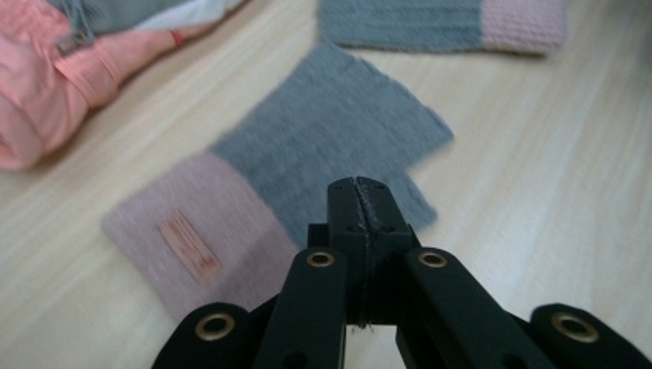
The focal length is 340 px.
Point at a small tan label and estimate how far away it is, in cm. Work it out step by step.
Pixel: (186, 243)
Edges: (178, 257), (200, 240)
Span in the image = √((200 - 178)² + (257 - 240)²) = 28 px
Physical span ≈ 1.2 cm
Depth = focal length · physical span / span in the image = 340 · 1.2 / 28 = 14.6 cm
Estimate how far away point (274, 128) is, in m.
0.179
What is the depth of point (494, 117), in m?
0.189
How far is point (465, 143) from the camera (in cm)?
18.1
